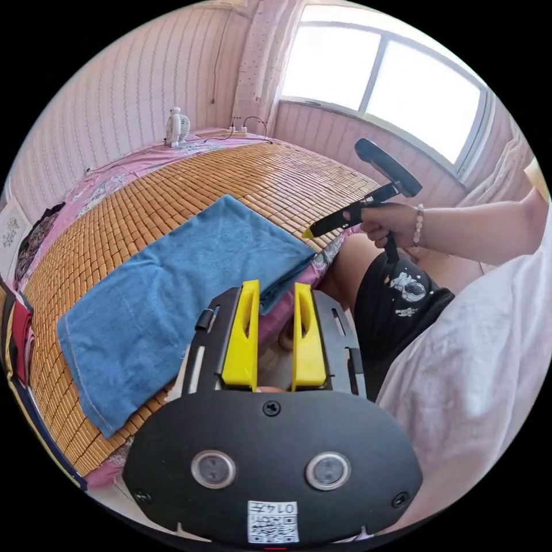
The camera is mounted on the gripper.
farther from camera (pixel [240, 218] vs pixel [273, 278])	pixel [240, 218]
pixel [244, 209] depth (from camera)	43.7 cm
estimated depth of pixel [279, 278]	33.0 cm
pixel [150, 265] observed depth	30.3 cm
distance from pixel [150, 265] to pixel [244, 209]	29.4 cm
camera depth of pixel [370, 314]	32.8 cm
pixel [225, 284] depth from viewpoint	31.0 cm
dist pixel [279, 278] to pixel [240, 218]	22.4 cm
